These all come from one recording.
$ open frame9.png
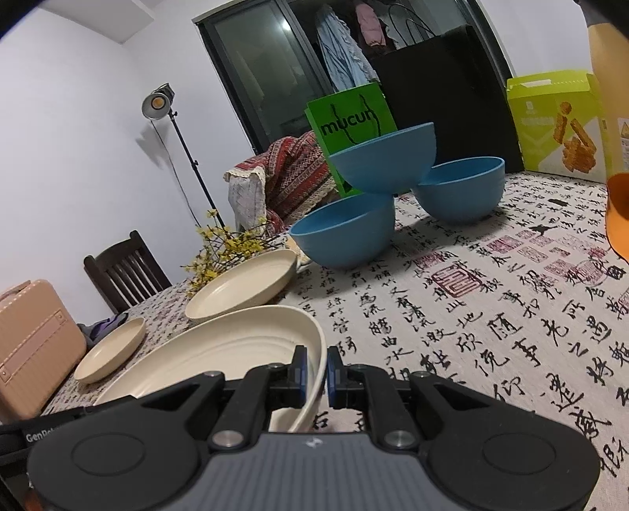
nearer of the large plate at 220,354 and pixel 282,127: the large plate at 220,354
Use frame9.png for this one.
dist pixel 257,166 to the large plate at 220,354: 100 cm
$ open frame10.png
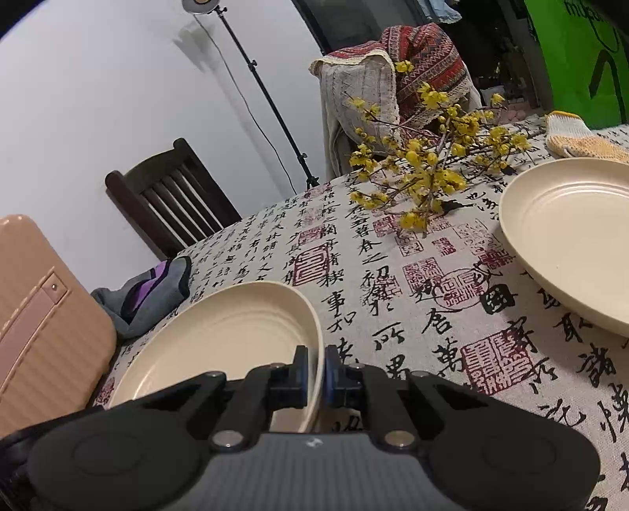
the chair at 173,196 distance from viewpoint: 72 cm
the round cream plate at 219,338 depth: 21 cm
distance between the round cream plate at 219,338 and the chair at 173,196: 67 cm
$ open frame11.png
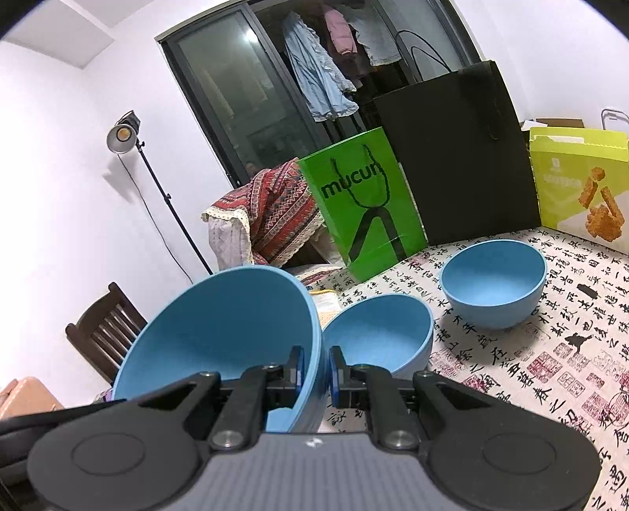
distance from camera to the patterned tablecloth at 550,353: 25 cm
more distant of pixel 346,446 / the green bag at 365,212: the green bag at 365,212
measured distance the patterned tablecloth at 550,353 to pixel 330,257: 105 cm
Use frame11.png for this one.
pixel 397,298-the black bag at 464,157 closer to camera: pixel 397,298
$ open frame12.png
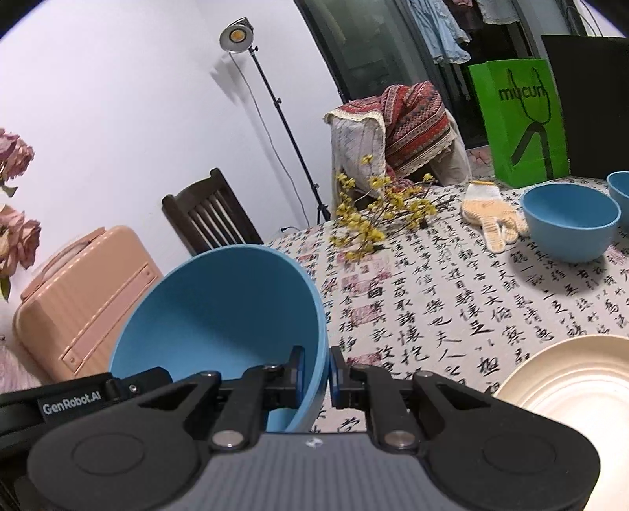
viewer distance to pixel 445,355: 26 cm
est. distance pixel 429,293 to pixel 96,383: 35 cm
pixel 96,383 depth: 10 cm
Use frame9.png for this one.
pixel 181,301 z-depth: 60 cm
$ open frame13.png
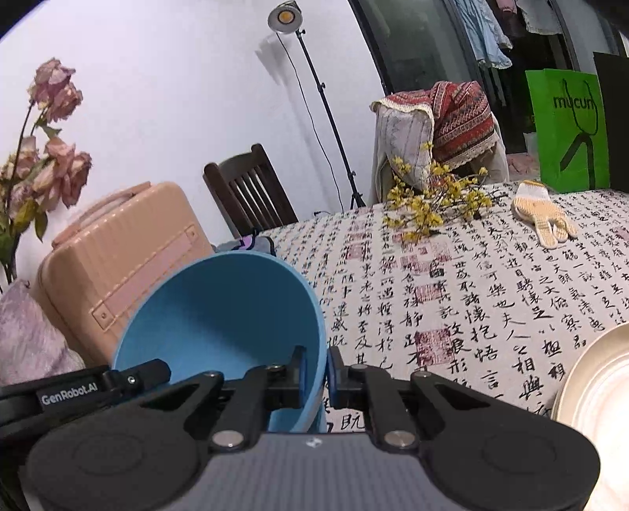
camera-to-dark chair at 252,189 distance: 102 cm
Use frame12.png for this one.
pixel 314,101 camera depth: 154 cm
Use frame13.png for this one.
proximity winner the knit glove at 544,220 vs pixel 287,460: pixel 287,460
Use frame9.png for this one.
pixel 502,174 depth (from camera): 30 cm
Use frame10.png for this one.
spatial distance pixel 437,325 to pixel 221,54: 161 cm
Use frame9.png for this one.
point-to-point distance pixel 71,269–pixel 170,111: 125 cm
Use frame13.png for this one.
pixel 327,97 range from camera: 146 cm
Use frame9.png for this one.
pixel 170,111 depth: 145 cm
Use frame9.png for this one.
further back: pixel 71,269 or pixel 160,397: pixel 71,269
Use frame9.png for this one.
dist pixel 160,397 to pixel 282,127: 216 cm
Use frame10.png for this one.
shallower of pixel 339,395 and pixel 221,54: pixel 339,395
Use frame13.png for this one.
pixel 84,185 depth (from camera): 23 cm
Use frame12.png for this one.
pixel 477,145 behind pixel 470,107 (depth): 40 cm
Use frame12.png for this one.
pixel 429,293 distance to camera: 35 cm
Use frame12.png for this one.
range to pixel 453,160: 102 cm
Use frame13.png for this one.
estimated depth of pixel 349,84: 145 cm
